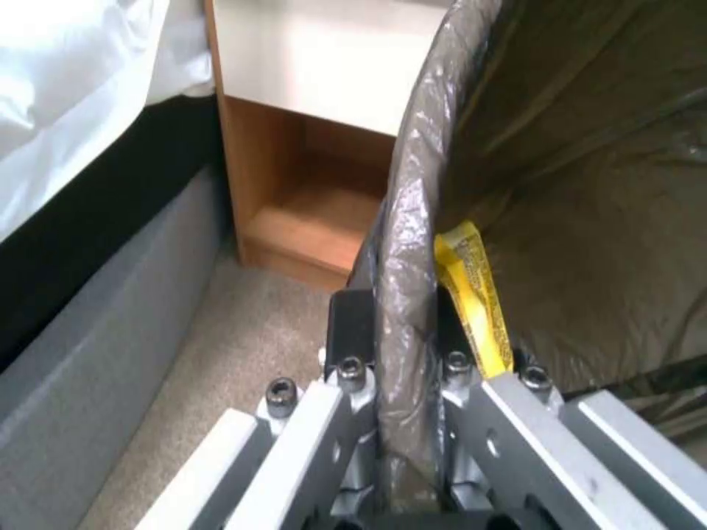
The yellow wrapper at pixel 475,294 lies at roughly 21.3cm from the camera.
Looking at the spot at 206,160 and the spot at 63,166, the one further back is the spot at 206,160.
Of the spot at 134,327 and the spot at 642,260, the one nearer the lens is the spot at 642,260.
